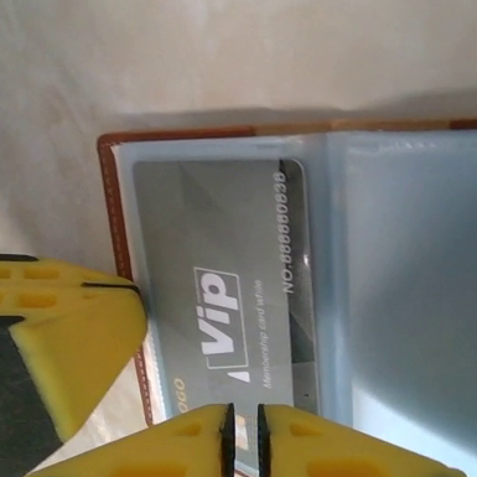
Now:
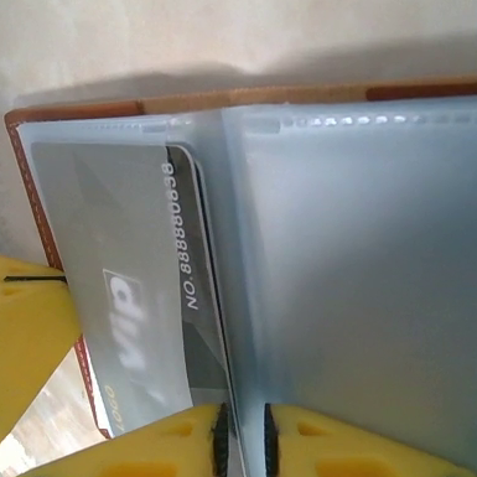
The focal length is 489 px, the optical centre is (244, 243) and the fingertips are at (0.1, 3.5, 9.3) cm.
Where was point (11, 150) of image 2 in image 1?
[99, 167]
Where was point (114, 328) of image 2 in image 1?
[200, 319]
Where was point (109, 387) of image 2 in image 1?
[180, 380]
